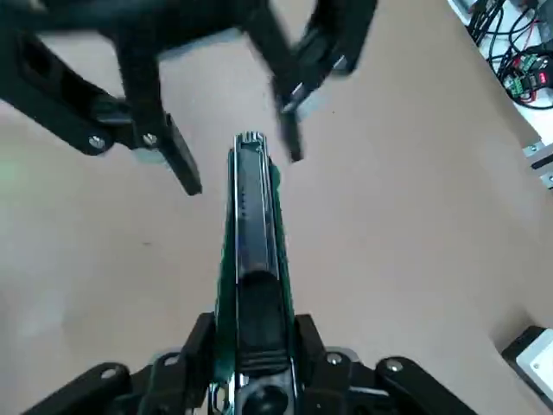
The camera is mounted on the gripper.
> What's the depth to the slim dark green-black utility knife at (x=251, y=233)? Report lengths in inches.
I'd say 6.3 in.
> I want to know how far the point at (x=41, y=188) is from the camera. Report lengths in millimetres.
Roughly 607 mm from the viewpoint.
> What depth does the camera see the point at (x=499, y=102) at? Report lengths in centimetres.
I'd estimate 59.0 cm.
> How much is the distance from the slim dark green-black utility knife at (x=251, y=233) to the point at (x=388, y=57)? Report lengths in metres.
That's roughly 0.593 m.
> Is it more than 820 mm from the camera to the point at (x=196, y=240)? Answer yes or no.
no
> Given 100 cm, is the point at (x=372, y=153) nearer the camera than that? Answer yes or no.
yes
